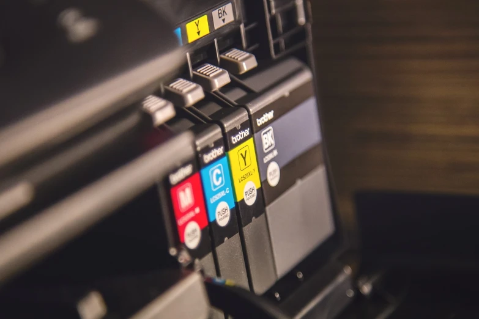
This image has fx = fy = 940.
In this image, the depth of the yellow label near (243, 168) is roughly 30.6 cm.
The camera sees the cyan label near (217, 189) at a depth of 29.6 cm.
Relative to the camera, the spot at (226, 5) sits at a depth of 30.9 cm.
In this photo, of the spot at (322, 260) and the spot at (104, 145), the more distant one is the spot at (322, 260).
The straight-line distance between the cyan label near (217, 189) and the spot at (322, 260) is 7.2 cm.
